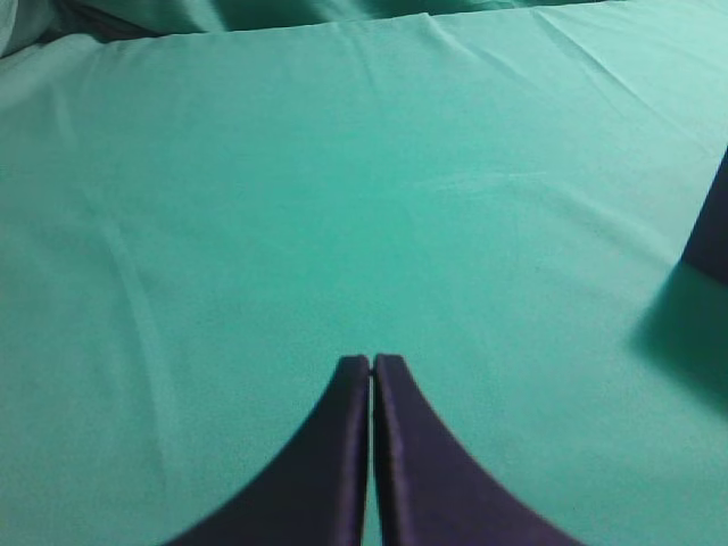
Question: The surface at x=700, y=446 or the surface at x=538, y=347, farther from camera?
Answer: The surface at x=538, y=347

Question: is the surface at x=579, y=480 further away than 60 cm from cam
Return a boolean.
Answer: False

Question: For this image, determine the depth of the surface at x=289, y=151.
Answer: 42.6 cm

